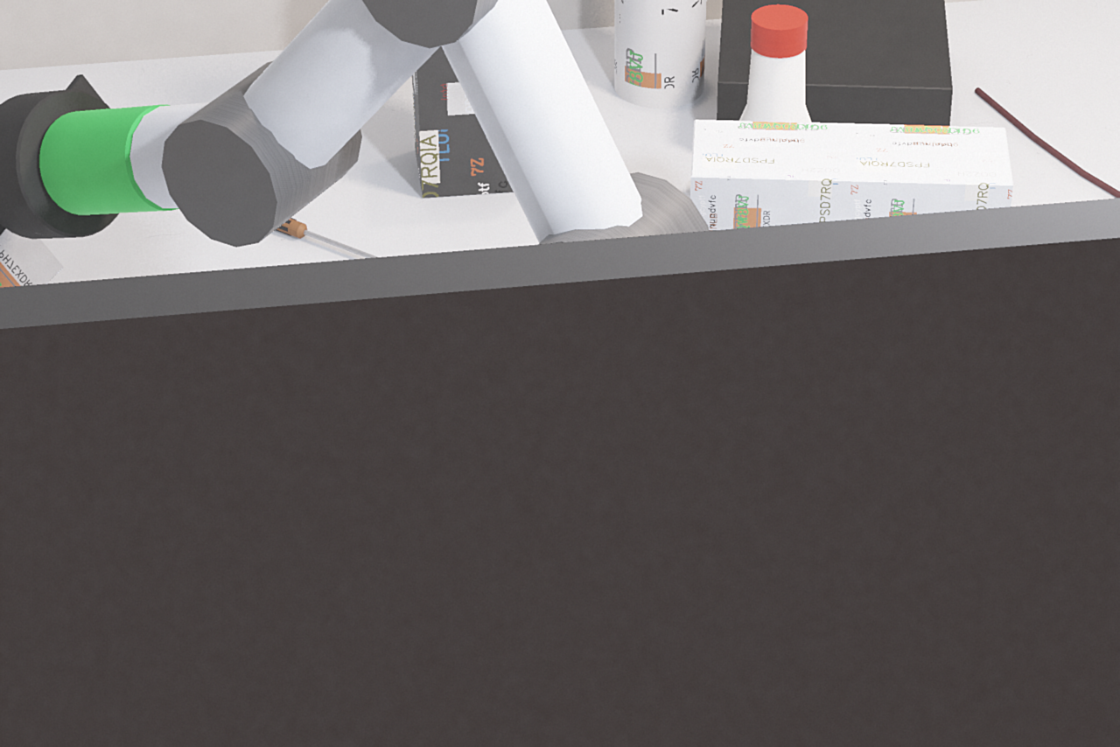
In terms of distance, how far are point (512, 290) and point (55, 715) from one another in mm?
182

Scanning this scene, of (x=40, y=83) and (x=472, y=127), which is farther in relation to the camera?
(x=40, y=83)

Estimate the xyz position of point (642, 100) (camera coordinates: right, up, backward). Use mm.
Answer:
(57, 187, -1870)

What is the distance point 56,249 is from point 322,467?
3.393 ft

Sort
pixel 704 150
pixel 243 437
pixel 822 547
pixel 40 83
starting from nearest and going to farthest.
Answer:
pixel 243 437 → pixel 822 547 → pixel 704 150 → pixel 40 83

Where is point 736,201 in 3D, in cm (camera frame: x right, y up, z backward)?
(8.8, 8.5, -135.7)

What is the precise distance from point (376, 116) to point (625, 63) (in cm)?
17.4

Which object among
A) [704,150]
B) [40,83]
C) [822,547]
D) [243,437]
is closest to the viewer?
[243,437]

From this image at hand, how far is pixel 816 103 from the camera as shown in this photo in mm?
1777

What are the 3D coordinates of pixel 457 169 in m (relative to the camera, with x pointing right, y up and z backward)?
(-0.066, 0.132, -1.761)

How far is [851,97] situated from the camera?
1.773 m

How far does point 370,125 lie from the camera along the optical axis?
185.4cm

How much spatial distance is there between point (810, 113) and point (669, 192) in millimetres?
481

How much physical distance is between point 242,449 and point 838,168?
0.685 meters

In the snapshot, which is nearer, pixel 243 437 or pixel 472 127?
pixel 243 437

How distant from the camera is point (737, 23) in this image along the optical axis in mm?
1844

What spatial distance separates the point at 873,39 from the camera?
5.977 ft

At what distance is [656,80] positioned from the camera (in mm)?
1858

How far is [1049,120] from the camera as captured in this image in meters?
1.852

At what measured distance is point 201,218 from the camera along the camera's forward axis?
1.356 m

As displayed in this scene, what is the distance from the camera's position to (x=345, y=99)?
4.282 feet

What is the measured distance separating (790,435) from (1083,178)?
3.580 ft

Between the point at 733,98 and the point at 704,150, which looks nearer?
the point at 704,150
